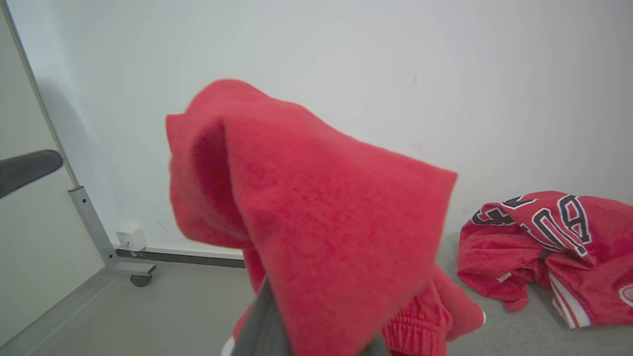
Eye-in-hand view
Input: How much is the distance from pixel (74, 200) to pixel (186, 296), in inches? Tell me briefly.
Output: The actual distance between pixel (74, 200) and pixel (186, 296) is close to 18 inches.
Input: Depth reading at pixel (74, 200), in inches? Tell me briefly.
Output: Pixel (74, 200) has a depth from the camera of 29 inches.
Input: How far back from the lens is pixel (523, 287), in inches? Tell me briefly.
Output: Pixel (523, 287) appears at a camera distance of 11 inches.
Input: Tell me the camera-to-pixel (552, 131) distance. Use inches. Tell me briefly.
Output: Measured from the camera, pixel (552, 131) is 20 inches away.
